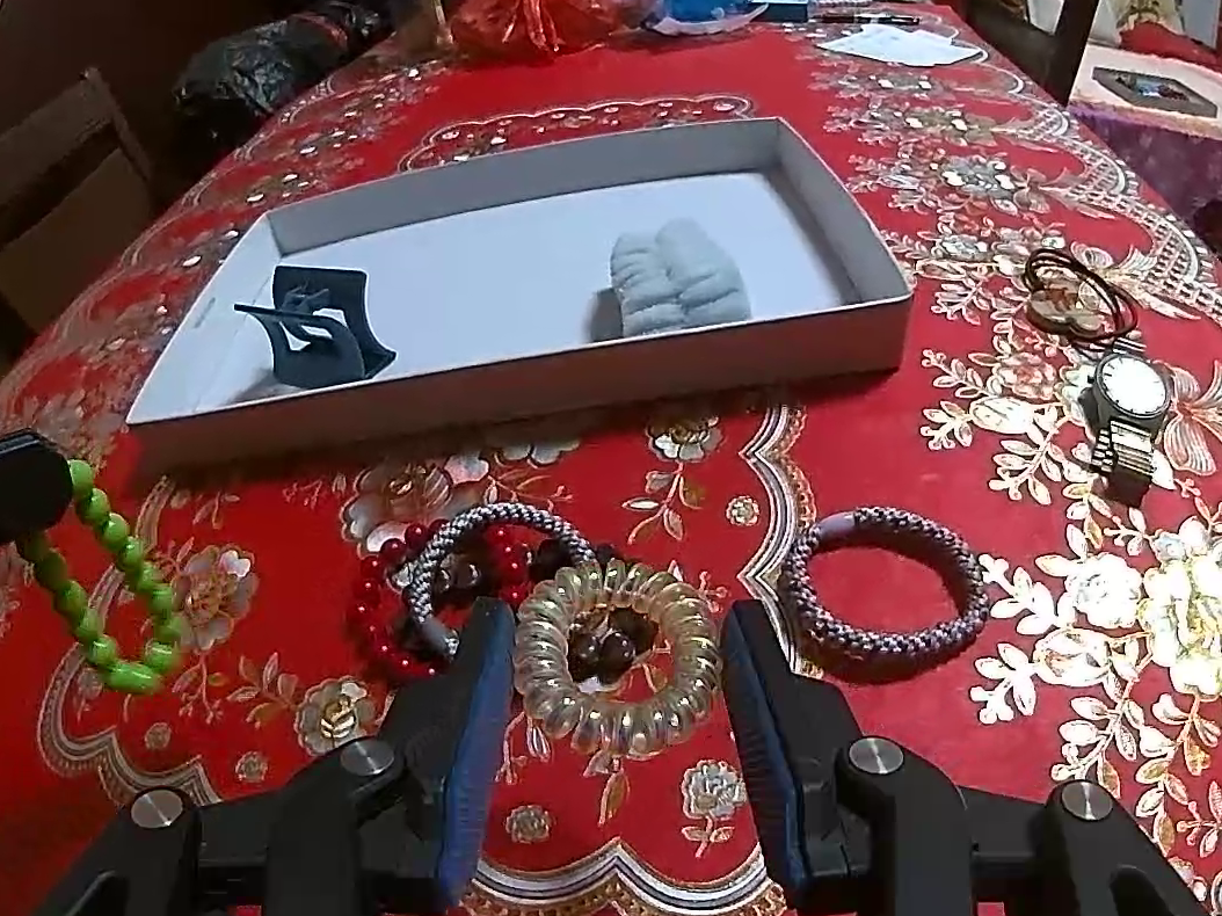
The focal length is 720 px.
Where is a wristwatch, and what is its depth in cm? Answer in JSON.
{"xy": [1129, 398], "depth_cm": 22.2}
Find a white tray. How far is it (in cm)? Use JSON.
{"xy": [485, 262], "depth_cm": 37.7}
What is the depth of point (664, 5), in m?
0.663
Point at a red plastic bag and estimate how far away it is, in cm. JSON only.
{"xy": [543, 0], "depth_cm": 68.9}
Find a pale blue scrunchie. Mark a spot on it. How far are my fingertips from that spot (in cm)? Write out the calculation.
Where the fingertips would meet: pixel (609, 637), depth ~ 12.9 cm
Pale blue scrunchie: pixel (671, 278), depth ~ 27.0 cm
Ahead = object depth - fingertip depth = 27.0 - 12.9 = 14.1 cm
Right of the fingertips ~ 2.5 cm
Down from the fingertips ~ -9.9 cm
Straight-line distance = sqrt(ahead**2 + right**2 + down**2) = sqrt(14.1**2 + 2.5**2 + (-9.9)**2) = 17.4 cm
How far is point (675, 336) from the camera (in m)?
0.250
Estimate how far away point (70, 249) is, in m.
0.770
